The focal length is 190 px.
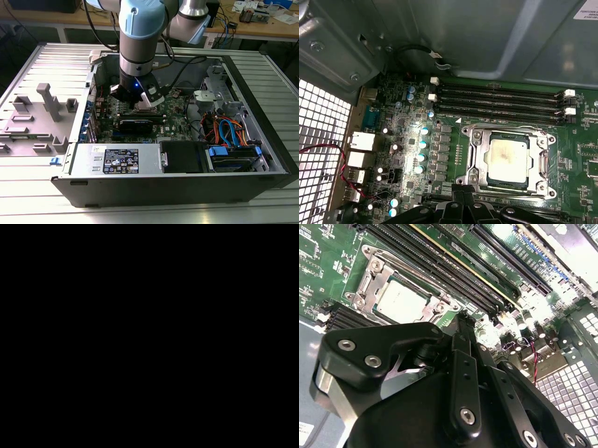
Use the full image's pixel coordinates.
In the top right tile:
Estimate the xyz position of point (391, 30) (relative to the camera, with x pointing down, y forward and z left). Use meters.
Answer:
(-0.072, 0.157, 0.048)

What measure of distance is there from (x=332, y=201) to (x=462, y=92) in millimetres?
169

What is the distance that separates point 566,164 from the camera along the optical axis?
195 mm

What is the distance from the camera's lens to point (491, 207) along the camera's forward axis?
110 millimetres

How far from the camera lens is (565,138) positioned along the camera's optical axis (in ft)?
0.659

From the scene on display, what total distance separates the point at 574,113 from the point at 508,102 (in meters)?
0.067

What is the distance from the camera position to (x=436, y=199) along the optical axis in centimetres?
19.0

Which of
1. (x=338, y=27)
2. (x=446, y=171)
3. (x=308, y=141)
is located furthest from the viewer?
(x=446, y=171)

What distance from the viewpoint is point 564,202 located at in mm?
186

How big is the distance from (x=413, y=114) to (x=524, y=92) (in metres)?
0.131

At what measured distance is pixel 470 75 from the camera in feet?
0.729

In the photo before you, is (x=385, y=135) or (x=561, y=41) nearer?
(x=561, y=41)

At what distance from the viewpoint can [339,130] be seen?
170mm

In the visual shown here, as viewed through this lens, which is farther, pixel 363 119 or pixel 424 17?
pixel 363 119

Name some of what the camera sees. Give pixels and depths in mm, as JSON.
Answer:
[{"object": "motherboard", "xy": [454, 154], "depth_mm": 203}, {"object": "cpu cover", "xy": [479, 139], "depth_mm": 200}]

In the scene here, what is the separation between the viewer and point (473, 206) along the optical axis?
105 millimetres

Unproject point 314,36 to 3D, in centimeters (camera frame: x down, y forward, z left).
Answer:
(-4.6, 10.9, 8.0)

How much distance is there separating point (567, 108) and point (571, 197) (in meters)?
0.092
